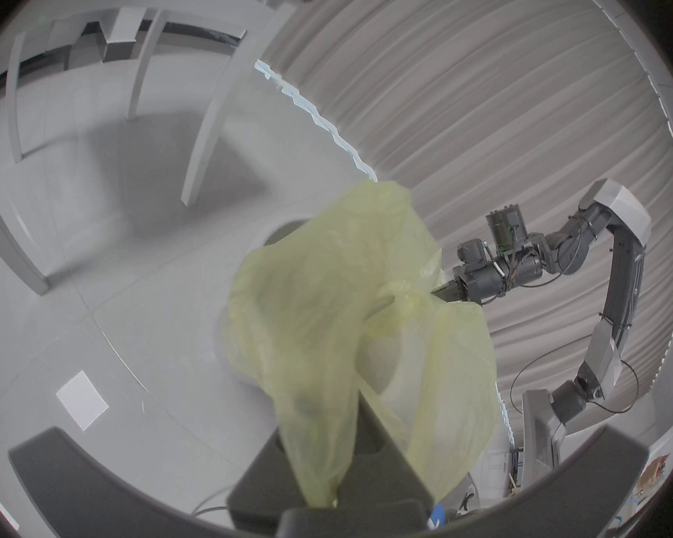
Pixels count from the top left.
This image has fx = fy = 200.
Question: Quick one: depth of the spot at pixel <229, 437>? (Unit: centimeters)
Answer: About 23.7 cm.

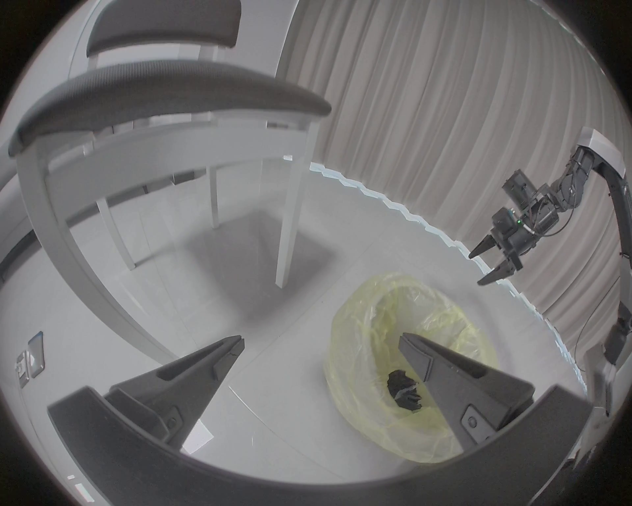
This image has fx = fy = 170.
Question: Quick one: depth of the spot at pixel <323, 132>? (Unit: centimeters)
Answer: About 138.1 cm.

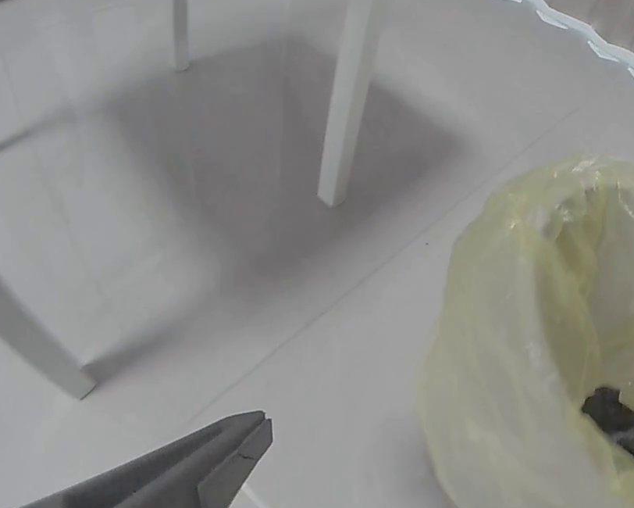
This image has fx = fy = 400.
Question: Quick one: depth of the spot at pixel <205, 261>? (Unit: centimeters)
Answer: About 44.1 cm.

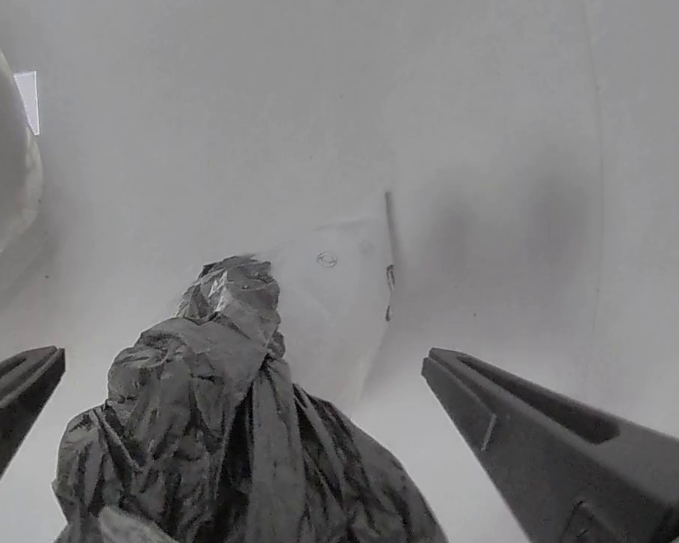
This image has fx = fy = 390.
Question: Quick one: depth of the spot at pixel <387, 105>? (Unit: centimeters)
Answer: About 19.1 cm.

